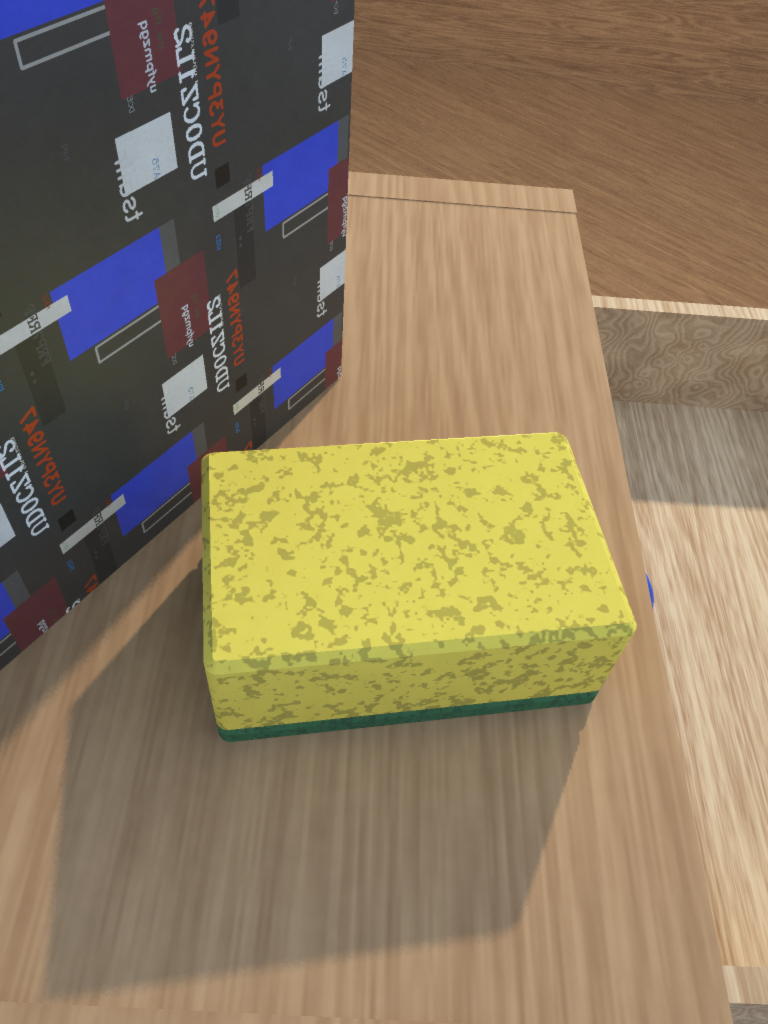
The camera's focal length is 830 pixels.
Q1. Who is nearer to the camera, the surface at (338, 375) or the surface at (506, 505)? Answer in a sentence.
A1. The surface at (506, 505) is nearer the lens.

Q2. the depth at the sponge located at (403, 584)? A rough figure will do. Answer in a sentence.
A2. The camera is 185 mm from the sponge located at (403, 584).

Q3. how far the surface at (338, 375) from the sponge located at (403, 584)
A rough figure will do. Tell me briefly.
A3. Somewhere around 112 mm.

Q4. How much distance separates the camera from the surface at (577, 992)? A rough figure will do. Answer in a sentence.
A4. The surface at (577, 992) sits about 171 mm away.

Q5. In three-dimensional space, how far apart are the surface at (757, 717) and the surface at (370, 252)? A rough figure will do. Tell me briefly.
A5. Roughly 228 mm.

